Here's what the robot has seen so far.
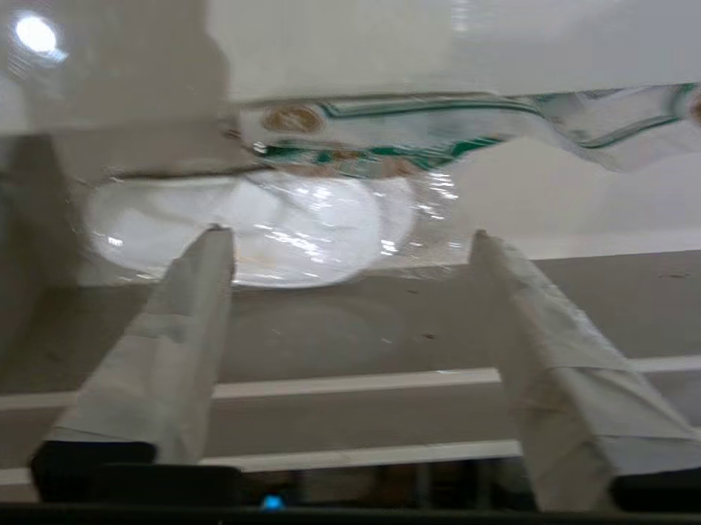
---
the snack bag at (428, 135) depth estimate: 21.1 centimeters.
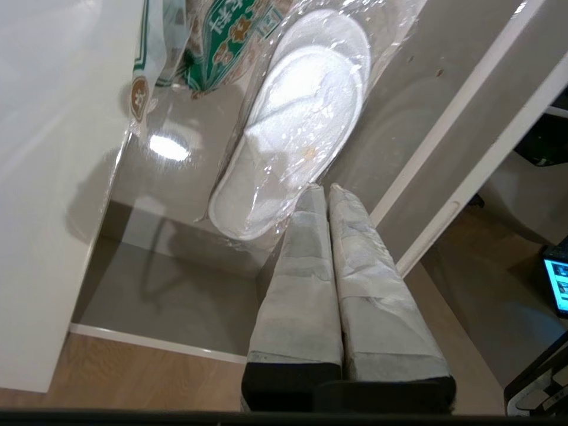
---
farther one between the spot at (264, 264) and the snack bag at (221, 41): The spot at (264, 264).
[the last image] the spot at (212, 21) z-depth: 30.1 centimeters.
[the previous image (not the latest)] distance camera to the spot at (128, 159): 42.3 centimeters.
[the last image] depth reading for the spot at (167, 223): 54.8 centimeters.
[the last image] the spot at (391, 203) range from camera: 37.8 centimeters.
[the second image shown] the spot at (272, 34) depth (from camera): 40.3 centimeters.
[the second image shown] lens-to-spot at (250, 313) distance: 55.1 centimeters.
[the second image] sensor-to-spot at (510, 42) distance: 30.6 centimeters.
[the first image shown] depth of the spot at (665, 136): 21.8 centimeters.
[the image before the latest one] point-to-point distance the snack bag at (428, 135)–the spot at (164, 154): 29.6 centimeters.
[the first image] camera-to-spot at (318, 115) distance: 20.4 centimeters.
